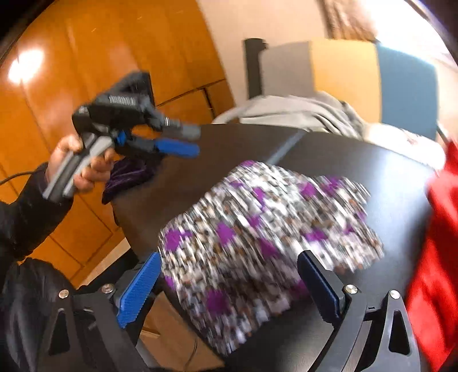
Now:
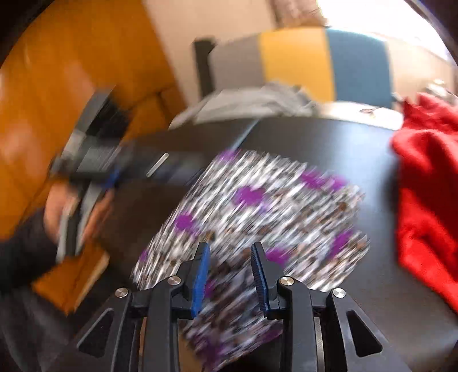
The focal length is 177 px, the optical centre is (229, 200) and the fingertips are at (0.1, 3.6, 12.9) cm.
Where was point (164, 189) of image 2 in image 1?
[192, 179]
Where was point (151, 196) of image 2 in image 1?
[179, 182]
